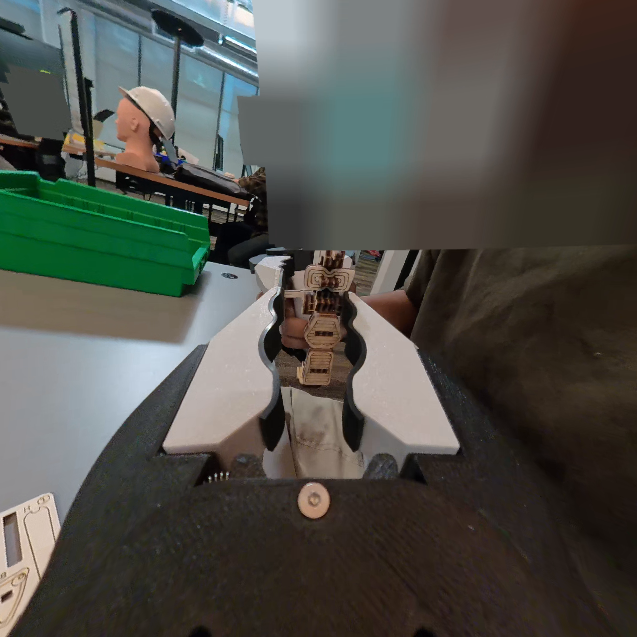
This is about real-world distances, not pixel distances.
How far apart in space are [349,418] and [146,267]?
1.356ft

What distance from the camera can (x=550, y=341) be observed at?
18.0cm

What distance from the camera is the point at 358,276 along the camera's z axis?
13.804ft

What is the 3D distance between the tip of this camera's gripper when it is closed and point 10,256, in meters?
0.44

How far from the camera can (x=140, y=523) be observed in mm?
50

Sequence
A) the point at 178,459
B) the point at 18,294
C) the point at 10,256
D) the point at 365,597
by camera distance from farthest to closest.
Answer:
the point at 10,256 → the point at 18,294 → the point at 178,459 → the point at 365,597

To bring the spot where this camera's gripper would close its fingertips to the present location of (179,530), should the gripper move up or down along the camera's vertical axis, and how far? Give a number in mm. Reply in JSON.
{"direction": "down", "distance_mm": 51}

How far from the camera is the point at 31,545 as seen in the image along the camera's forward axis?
133mm

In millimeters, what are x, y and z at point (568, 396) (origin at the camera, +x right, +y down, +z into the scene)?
(153, 48, 163)

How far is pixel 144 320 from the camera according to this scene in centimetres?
33.5

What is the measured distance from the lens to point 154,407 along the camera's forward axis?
0.235ft

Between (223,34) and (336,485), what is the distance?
18.800 ft

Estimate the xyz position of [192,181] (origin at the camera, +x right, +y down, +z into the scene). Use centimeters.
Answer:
(-68.6, -74.6, 145.9)

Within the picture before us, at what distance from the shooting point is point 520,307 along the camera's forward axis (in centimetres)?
20.4

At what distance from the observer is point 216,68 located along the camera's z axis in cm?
486.4

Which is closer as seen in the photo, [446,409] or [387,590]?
[387,590]

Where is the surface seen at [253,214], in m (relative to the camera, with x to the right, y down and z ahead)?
(-0.404, -0.648, 1.671)

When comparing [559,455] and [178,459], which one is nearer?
[178,459]

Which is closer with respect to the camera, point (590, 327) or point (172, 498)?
point (172, 498)

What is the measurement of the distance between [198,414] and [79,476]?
16.8cm

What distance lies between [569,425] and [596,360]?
4.1 cm

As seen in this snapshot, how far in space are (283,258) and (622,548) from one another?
0.27 metres

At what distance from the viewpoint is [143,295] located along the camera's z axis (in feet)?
1.29

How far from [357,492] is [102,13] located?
727.5 centimetres

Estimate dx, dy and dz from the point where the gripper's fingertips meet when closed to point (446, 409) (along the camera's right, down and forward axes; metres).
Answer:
(0.034, 0.039, -0.081)

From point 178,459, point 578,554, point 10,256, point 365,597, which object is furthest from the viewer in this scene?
point 10,256

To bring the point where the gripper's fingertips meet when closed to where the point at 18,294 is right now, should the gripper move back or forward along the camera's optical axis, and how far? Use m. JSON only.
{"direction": "forward", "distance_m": 0.160}
